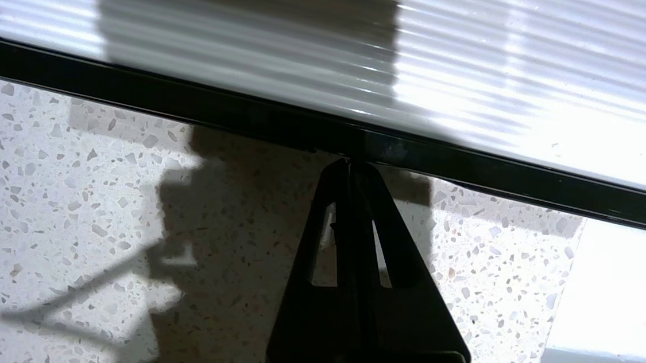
Estimate, in the real 3D scene, the distance from the point at (121, 235) to the point at (226, 295). I need it in centimetres. Digits only.
=> 5.3
what is distance between the point at (465, 241) and the point at (636, 277)
I need it in centimetres. Digits only.
=> 9.3
Please estimate how far the point at (540, 233) lies from the point at (432, 203). I need it in centimetres. Digits only.
=> 5.6
distance camera the point at (465, 241)
I need it in centimetres. Digits only.
=> 17.7
Estimate the distance from the camera to the point at (226, 295). I need it in centimetres. Digits only.
=> 16.9
